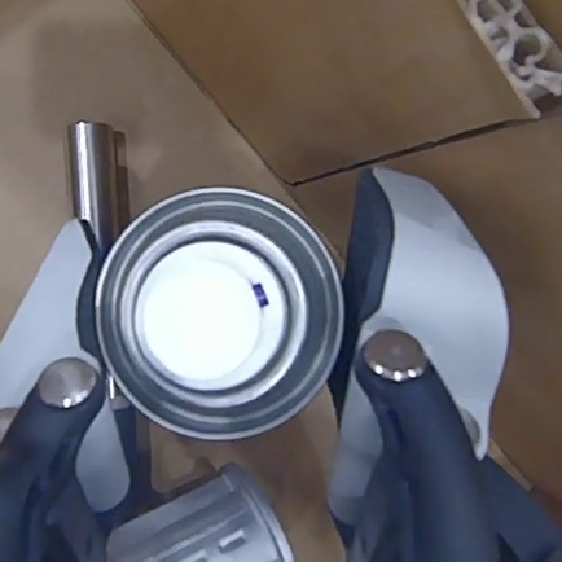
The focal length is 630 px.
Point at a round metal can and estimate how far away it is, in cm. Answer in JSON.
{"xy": [218, 304], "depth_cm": 9.6}
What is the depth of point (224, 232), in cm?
10.1
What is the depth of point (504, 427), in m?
0.201
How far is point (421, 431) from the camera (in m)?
0.078
